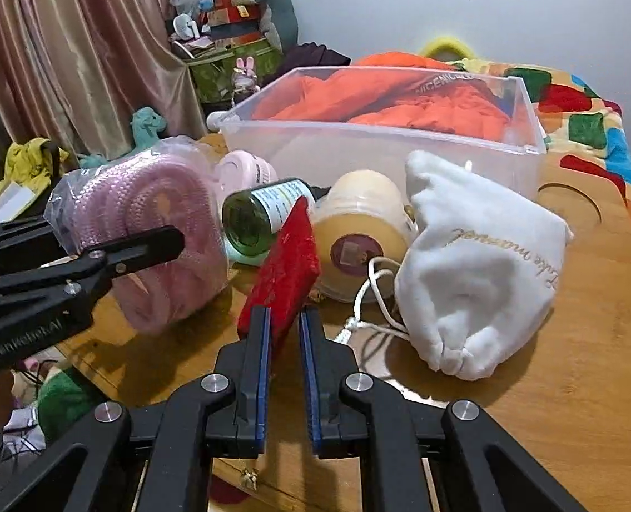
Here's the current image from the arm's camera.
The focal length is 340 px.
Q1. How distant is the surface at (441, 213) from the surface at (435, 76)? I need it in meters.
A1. 0.239 m

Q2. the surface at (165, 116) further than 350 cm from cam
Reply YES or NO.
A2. NO

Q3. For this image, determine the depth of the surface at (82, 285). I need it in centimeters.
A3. 11.2 cm

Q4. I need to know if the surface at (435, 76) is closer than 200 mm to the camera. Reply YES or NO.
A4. NO

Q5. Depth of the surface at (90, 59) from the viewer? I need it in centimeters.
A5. 131.5 cm

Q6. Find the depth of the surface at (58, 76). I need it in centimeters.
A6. 120.6 cm

